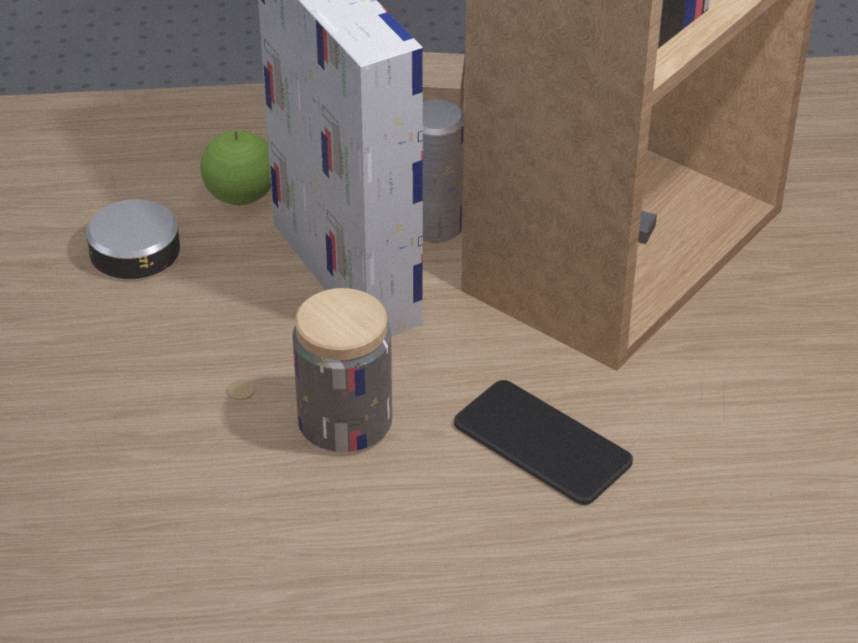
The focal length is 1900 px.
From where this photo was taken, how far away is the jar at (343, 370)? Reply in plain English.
The camera is separated from the jar at (343, 370) by 5.0 ft.
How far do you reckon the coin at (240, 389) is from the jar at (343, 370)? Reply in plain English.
From the coin at (240, 389) to the jar at (343, 370) it is 0.5 ft.
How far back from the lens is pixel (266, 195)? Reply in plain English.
In camera coordinates, pixel (266, 195) has a depth of 6.1 ft.
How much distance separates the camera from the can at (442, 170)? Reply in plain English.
Relative to the camera, the can at (442, 170) sits at a depth of 5.7 ft.
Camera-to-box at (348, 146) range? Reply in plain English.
Looking through the camera, the box at (348, 146) is about 5.2 ft away.
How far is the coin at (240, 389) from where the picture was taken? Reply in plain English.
The depth of the coin at (240, 389) is 5.4 ft.
